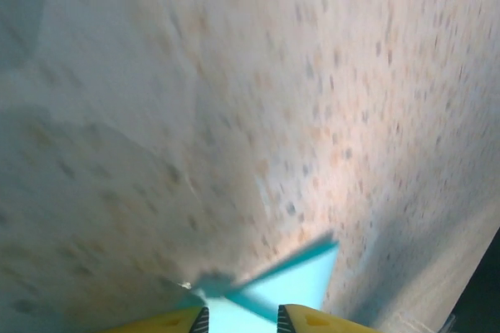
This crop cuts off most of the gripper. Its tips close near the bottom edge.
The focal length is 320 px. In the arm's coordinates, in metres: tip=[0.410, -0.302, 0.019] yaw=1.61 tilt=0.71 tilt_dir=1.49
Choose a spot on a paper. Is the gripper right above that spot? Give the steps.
Paper: at (303, 278)
Spot straight below the gripper: (226, 303)
Error right in the picture ≈ 0.037 m
Error up in the picture ≈ -0.013 m (measured parallel to the ground, though from here the point appears above the landing spot)
Picture right, in the arm's axes = (cos(yaw), sin(yaw)) = (cos(1.61), sin(1.61)) = (-0.039, 0.999)
Picture up, in the arm's axes = (-sin(yaw), cos(yaw)) = (-0.999, -0.039)
Move = error right · picture right + error up · picture up = 0.037 · (-0.039, 0.999) + (-0.013) · (-0.999, -0.039) = (0.012, 0.037) m
Goal = tip + move = (0.410, -0.302) + (0.012, 0.037) = (0.422, -0.265) m
Length of the move = √(0.012² + 0.037²) = 0.039 m
Lined up (within 0.02 m)? 0.039 ≥ 0.02, so no
